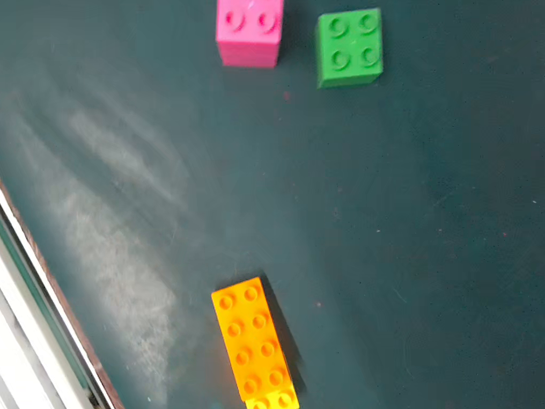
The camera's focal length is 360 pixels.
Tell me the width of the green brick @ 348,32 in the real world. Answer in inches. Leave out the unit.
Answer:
1.4
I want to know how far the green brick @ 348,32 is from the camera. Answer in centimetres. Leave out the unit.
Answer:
19.9
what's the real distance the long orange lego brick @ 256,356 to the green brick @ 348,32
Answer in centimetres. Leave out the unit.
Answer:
18.1
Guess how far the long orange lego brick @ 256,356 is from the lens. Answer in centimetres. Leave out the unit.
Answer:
22.0
